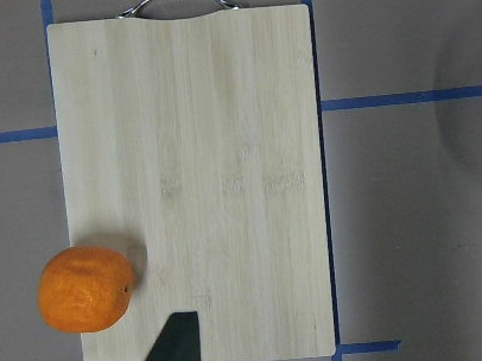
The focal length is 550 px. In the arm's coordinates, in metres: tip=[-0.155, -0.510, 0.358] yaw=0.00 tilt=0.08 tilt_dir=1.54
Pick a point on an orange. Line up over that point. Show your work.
Orange: at (86, 287)
Spot straight below the gripper: (335, 175)
Error right in the image ≈ -0.210 m
Error up in the image ≈ -0.082 m
Image right, in the arm's axes = (cos(yaw), sin(yaw)) = (cos(0.00), sin(0.00)) = (1.000, 0.000)
Image up, in the arm's axes = (-sin(yaw), cos(yaw)) = (0.000, 1.000)
Move = error right * image right + error up * image up = -0.210 * (1.000, 0.000) + (-0.082) * (0.000, 1.000) = (-0.210, -0.082) m
Goal = tip + move = (-0.155, -0.510) + (-0.210, -0.082) = (-0.365, -0.592) m
Distance to move = sqrt((-0.210)^2 + (-0.082)^2) = 0.225 m
Already lined up (within 0.02 m)? 0.225 >= 0.02, so no
